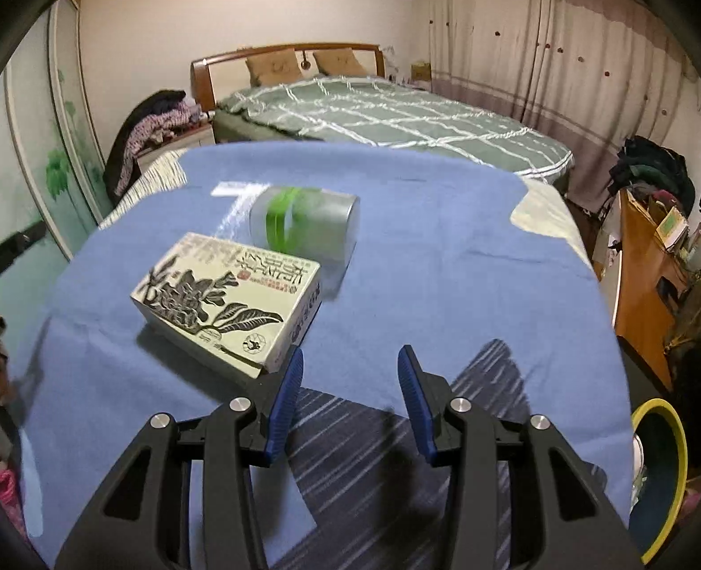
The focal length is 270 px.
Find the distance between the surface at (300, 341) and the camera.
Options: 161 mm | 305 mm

161 mm

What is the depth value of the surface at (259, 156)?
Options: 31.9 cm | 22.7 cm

31.9 cm

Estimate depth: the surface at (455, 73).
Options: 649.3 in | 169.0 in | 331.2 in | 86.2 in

86.2 in

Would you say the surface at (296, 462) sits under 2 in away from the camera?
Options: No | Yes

No

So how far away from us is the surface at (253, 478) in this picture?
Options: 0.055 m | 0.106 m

0.106 m

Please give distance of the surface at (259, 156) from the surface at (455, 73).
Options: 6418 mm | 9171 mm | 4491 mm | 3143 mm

3143 mm

